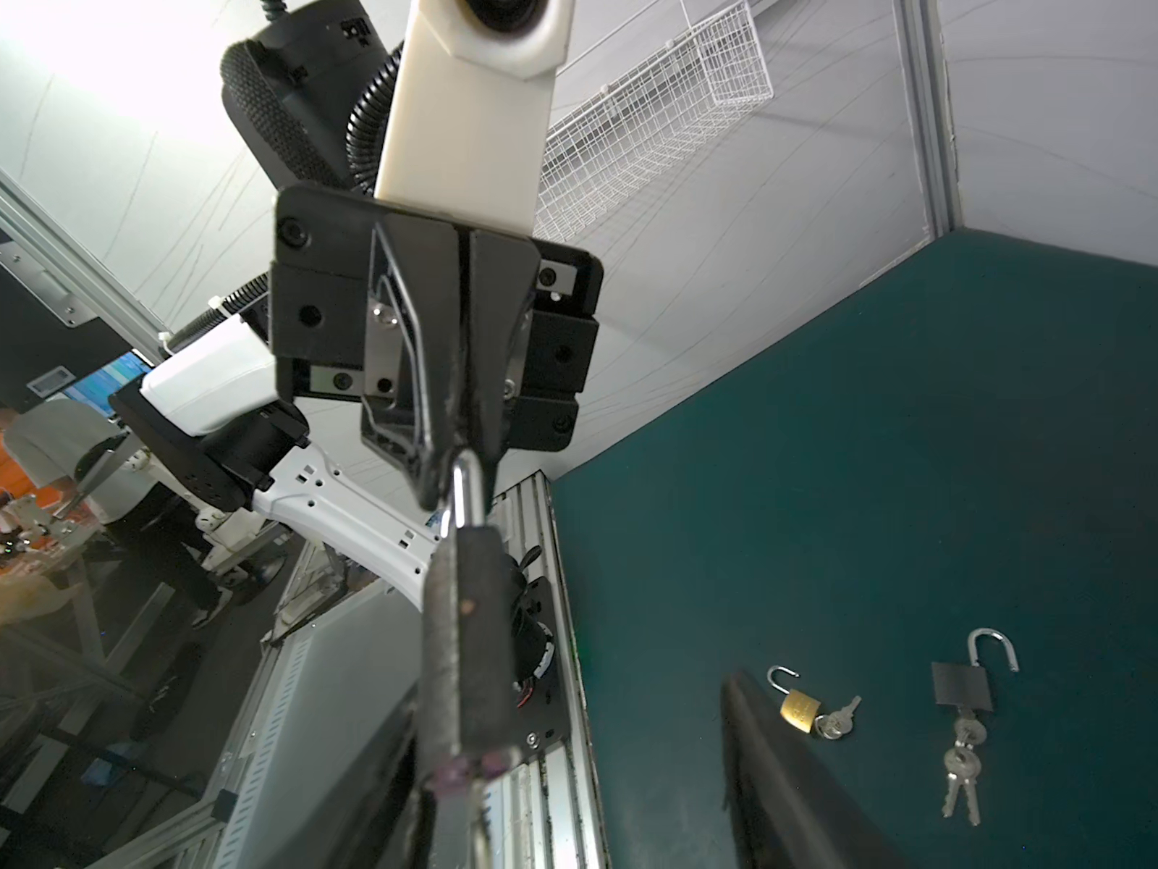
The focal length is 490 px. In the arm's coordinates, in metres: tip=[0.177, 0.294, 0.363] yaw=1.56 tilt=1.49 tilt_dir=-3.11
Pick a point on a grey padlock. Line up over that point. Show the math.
Grey padlock: pixel (464, 639)
Spot straight below the gripper: (577, 697)
Gap right in the picture: about 0.002 m
Gap up in the picture: about -0.012 m (measured in the arm's xy plane; from this camera angle, the point appears above the landing spot)
Picture right, in the arm's axes = (cos(yaw), sin(yaw)) = (cos(1.56), sin(1.56)) = (0.011, 1.000)
Picture up, in the arm's axes = (-sin(yaw), cos(yaw)) = (-1.000, 0.011)
Move = gap right * picture right + gap up * picture up = 0.002 * (0.011, 1.000) + (-0.012) * (-1.000, 0.011) = (0.012, 0.002) m
New position = tip + move = (0.177, 0.294) + (0.012, 0.002) = (0.189, 0.296) m
Distance to move = sqrt(0.012^2 + 0.002^2) = 0.012 m
Lined up to begin with (within 0.02 m)? 0.012 < 0.02, so yes
